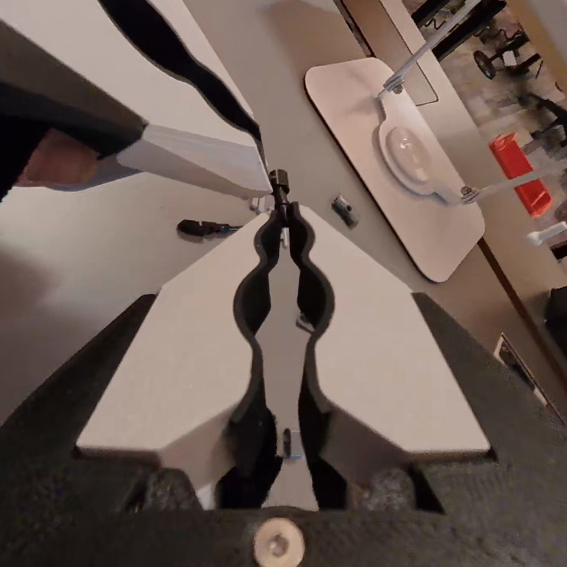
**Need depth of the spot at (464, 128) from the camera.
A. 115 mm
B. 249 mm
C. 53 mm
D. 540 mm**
D

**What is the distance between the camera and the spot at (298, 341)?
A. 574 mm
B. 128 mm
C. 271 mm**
C

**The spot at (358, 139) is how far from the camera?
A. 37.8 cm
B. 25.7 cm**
A

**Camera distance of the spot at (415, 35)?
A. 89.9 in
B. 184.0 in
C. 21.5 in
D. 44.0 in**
C

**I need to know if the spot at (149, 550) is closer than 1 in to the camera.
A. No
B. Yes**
A

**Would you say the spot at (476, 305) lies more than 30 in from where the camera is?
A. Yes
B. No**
B

